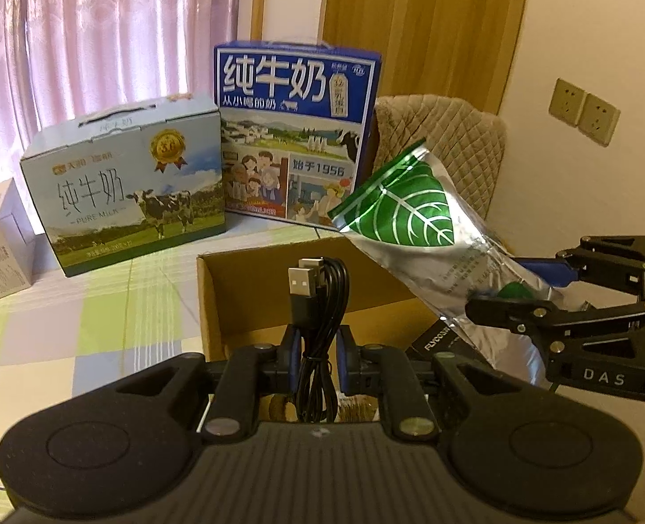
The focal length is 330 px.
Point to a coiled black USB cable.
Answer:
(319, 307)

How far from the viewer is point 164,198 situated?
0.409 metres

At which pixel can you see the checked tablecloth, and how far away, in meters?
[86,324], 0.345 meters

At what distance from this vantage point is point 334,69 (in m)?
0.367

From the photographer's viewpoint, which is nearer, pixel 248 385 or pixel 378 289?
pixel 248 385

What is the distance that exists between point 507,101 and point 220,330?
0.803 meters

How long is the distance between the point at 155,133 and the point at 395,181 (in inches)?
12.17

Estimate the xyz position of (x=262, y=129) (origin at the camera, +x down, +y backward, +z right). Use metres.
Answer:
(-0.186, -0.437, -0.084)

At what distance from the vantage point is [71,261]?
379 millimetres

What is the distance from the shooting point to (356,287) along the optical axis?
1.260ft

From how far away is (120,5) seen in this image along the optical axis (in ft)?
2.475

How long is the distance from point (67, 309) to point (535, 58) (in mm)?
1014

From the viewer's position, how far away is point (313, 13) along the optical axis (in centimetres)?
44.1

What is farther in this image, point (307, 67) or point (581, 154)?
point (581, 154)

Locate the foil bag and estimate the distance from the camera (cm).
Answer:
(419, 231), 18.0 cm

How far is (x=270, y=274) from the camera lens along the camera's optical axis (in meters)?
0.322

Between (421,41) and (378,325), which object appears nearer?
(378,325)

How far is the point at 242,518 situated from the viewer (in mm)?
38

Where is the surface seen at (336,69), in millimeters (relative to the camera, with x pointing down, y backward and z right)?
(-241, -367, 18)

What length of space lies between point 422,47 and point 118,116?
532 mm

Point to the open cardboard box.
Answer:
(210, 307)
